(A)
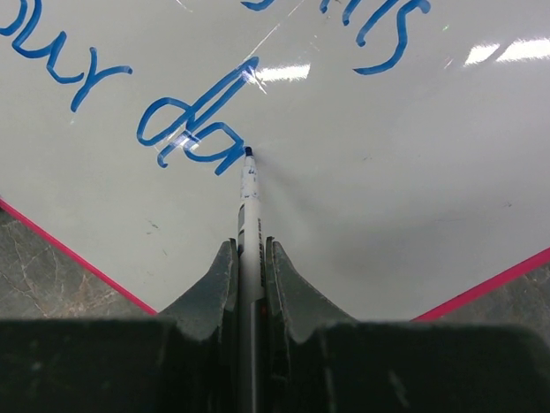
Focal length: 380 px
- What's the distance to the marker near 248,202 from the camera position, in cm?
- About 15.5 cm.
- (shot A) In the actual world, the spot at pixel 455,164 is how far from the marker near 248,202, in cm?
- About 8.9 cm.
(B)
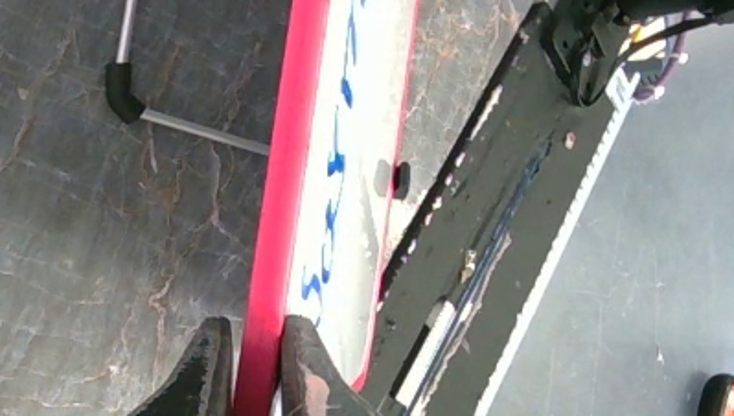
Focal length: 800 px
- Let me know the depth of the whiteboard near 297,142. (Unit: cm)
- About 13.3 cm.
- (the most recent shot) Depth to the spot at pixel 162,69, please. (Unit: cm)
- About 34.2 cm.
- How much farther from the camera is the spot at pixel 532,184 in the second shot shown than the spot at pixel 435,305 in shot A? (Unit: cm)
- 34.0 cm.
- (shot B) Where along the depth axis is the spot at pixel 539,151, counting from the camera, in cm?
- About 55.1 cm.
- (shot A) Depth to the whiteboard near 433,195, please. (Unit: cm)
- About 17.4 cm.
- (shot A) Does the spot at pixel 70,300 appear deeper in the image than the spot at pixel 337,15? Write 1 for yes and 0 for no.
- 1
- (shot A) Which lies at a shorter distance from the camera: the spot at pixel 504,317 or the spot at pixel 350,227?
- The spot at pixel 350,227.
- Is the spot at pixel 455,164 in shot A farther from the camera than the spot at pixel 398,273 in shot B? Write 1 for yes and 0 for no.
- 0
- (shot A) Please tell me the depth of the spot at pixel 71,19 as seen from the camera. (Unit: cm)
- About 16.7 cm.
